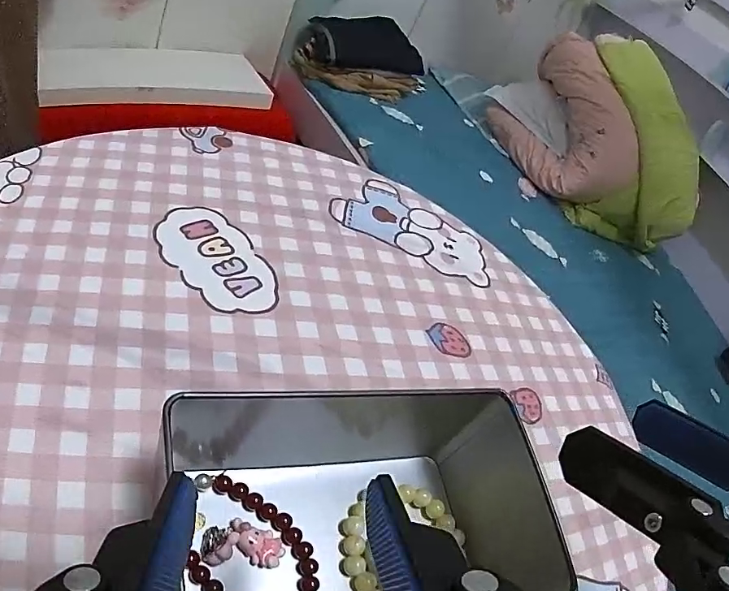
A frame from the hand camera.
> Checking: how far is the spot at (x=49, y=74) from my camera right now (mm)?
972
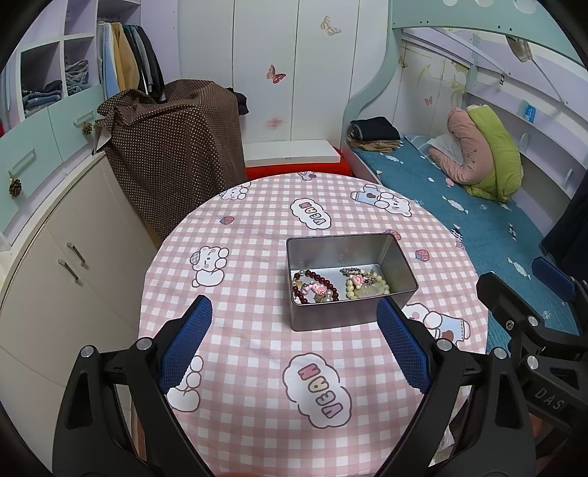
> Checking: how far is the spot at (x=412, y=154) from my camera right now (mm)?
1371
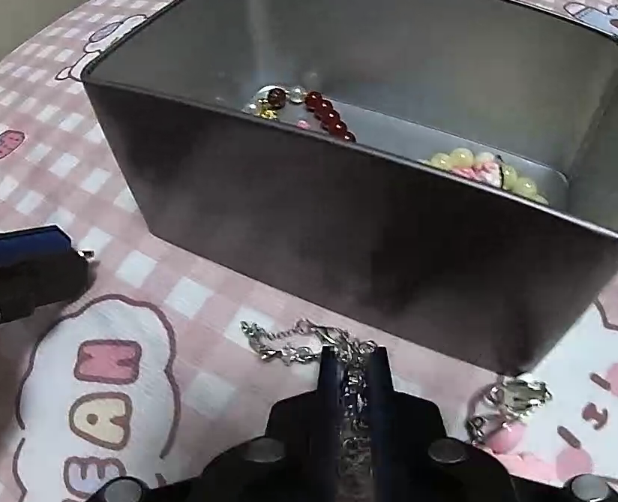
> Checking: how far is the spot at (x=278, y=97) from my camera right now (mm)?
195
